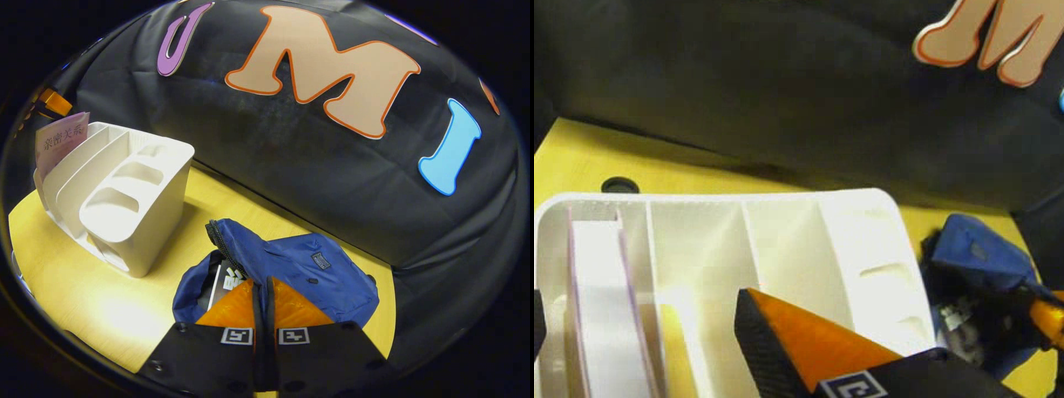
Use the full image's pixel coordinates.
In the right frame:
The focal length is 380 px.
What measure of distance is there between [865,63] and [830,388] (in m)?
0.393

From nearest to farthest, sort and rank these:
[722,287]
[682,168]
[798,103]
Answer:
[722,287], [798,103], [682,168]

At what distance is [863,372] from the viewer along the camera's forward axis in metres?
0.093

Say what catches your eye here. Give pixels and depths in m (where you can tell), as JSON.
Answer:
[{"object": "book", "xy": [614, 337]}, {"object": "shelf", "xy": [835, 254], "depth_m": 0.339}]

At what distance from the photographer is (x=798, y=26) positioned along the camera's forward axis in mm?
347

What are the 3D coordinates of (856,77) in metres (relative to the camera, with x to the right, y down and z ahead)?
(0.076, -0.154, 0.422)

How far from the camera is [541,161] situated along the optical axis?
44.6cm

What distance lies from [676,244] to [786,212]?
0.107 metres

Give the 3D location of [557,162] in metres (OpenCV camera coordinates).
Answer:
(-0.346, -0.052, 0.460)

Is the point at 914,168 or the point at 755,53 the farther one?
the point at 914,168

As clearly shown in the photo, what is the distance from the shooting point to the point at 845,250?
34.5 centimetres

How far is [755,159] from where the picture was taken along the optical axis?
56.0cm

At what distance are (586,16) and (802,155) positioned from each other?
366 mm

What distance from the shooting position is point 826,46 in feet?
1.232

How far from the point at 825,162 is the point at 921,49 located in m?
0.248

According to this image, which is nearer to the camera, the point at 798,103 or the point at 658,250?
the point at 658,250

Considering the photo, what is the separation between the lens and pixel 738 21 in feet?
1.099

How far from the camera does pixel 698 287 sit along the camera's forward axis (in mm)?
401
